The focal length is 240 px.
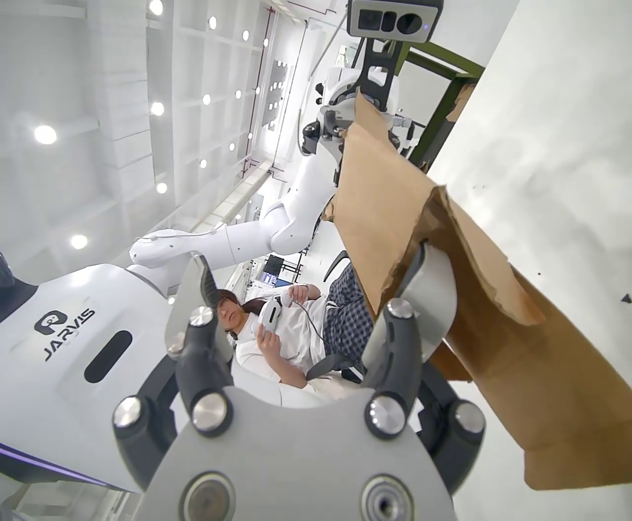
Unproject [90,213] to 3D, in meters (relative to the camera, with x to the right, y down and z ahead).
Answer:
(-3.351, -0.573, 3.323)

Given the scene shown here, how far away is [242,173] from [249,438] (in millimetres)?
6947

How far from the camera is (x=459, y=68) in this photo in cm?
58.2

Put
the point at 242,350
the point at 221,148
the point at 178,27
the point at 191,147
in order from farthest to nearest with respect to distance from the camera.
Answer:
the point at 221,148 → the point at 191,147 → the point at 178,27 → the point at 242,350

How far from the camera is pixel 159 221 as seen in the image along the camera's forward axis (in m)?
4.45

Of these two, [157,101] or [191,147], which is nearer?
[157,101]

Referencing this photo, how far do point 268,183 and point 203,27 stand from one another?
336.1 centimetres

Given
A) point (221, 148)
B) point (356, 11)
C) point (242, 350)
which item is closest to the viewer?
point (356, 11)

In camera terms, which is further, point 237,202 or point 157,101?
point 237,202

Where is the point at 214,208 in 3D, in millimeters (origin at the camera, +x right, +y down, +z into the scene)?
(-2440, -1053, 5781)

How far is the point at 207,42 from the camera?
3.90m

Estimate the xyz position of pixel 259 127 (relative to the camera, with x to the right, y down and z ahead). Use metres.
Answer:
(-1.403, -3.303, 6.128)

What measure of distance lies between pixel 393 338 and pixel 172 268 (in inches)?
19.70

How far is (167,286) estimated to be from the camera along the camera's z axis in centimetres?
46.6

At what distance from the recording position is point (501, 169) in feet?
1.07

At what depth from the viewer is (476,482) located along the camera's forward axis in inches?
8.92

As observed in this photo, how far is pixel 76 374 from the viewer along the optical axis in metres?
0.24

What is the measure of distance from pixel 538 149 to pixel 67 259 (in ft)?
16.06

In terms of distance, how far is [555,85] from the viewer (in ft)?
0.86

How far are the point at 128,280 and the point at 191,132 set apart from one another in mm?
5135

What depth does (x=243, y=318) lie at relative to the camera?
39.81 inches

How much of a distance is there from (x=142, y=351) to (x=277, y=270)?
463.2cm

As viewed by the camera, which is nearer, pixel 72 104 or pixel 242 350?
pixel 242 350
